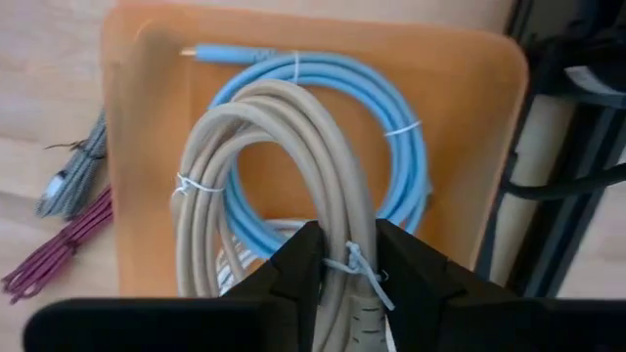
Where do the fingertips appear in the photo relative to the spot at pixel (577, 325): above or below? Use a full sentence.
The fingertips appear above the spot at pixel (577, 325) in the photo.
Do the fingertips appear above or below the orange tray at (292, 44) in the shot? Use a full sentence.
The fingertips appear below the orange tray at (292, 44) in the shot.
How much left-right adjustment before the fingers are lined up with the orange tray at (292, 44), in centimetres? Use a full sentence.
I need to move sideways to line up with the orange tray at (292, 44), and the move is 2.4 centimeters to the left.
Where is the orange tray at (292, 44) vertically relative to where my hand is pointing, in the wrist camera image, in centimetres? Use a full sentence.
Measured in the wrist cam image, the orange tray at (292, 44)'s vertical distance from the end effector's aim line is 6.5 centimeters up.
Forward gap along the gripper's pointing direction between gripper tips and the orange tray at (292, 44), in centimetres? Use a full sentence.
The remaining forward travel before the fingers are even with the orange tray at (292, 44) is 11.8 centimeters.
